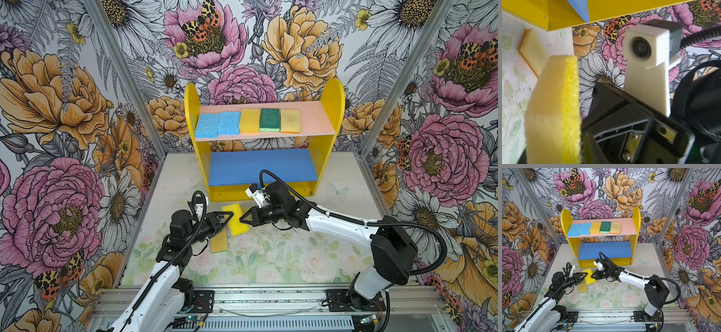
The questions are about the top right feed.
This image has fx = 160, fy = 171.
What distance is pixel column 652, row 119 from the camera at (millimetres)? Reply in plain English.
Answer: 171 millimeters, roughly.
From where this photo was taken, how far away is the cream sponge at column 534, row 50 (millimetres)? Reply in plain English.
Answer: Approximately 357 millimeters.
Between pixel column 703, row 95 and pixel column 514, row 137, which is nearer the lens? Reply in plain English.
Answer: Pixel column 703, row 95 sits closer.
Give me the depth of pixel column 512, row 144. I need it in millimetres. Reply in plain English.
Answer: Roughly 292 millimeters.
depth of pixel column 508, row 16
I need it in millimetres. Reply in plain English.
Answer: Its depth is about 284 millimeters.
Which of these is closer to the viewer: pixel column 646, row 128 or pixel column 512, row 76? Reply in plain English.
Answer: Pixel column 646, row 128, it seems.
